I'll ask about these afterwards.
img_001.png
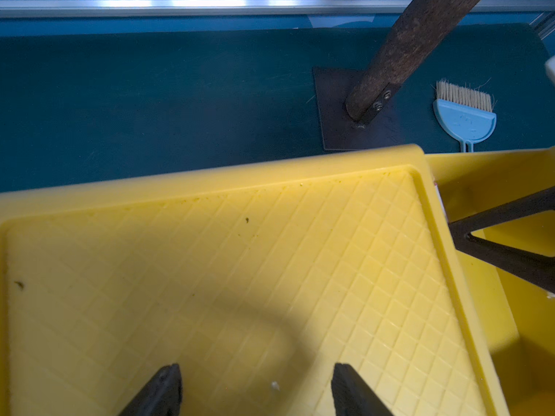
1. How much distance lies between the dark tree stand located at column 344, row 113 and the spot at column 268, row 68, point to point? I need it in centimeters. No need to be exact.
14cm
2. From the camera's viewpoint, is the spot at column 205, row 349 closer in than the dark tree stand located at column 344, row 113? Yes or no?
yes
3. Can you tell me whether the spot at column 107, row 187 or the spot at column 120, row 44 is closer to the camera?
the spot at column 107, row 187
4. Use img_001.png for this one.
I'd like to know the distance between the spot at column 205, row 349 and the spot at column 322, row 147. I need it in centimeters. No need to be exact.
33cm
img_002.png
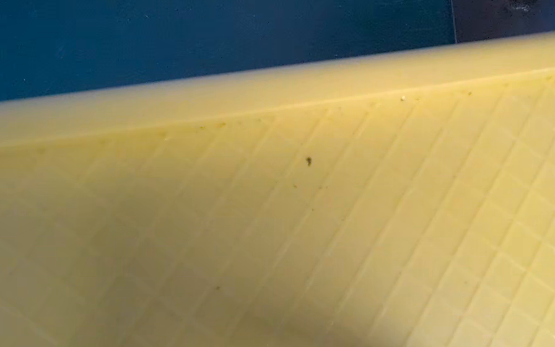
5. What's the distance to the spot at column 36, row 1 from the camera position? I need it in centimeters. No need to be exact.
35cm
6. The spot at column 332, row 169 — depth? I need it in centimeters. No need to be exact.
11cm
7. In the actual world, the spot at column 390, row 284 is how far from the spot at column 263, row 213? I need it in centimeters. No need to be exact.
4cm
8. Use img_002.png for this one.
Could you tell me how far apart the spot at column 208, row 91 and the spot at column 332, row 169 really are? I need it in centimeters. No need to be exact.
4cm
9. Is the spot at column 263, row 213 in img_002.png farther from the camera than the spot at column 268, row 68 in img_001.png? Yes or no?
no
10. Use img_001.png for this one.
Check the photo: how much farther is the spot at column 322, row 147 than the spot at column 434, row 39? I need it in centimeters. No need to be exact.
9cm
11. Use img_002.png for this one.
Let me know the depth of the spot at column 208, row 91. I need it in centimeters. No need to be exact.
11cm
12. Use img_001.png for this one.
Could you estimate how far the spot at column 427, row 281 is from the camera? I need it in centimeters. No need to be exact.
13cm
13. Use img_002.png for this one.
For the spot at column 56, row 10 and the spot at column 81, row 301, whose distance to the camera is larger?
the spot at column 56, row 10
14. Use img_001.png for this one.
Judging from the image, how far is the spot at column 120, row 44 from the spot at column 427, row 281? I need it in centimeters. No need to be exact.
45cm
